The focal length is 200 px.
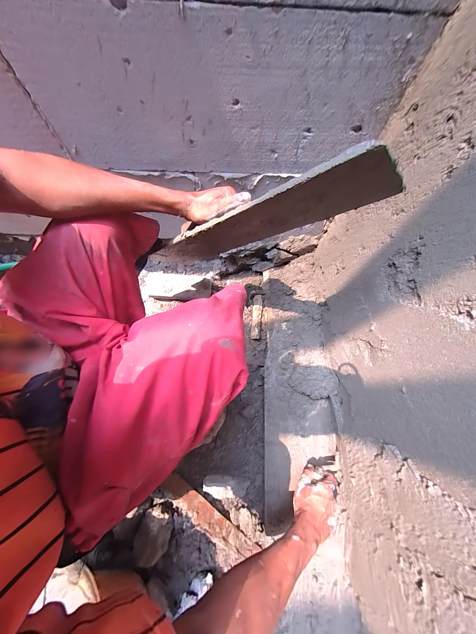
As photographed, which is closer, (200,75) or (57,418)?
(57,418)

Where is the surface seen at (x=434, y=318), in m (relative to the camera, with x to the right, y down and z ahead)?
(0.264, 0.002, 0.273)

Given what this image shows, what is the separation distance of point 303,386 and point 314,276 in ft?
1.149

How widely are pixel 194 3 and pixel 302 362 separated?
2.105 feet

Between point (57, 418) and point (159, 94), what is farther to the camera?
point (159, 94)

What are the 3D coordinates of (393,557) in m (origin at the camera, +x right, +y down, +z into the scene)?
(0.251, 0.391, 0.329)

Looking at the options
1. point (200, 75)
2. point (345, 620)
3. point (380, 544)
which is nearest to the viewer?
point (200, 75)

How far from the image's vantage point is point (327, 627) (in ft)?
1.411

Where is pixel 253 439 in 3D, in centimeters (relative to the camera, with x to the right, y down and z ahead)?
(4.3, 34.0, 56.4)

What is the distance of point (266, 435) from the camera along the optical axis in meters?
0.537

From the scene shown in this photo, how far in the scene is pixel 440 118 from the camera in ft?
0.896

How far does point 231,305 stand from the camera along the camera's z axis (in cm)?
27.5

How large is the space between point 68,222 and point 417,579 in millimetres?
711

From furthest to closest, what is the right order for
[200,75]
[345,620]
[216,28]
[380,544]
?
[345,620], [380,544], [200,75], [216,28]

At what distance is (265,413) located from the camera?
56.0 centimetres

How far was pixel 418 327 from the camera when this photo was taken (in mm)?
295

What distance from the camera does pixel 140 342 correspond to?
0.813 ft

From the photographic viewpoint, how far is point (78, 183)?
271 mm

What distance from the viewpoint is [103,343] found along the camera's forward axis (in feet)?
1.120

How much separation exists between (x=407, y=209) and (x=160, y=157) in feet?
1.516

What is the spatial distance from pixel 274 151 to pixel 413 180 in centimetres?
24.8

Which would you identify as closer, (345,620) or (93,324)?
(93,324)

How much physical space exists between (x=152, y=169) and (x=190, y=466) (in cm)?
71.1
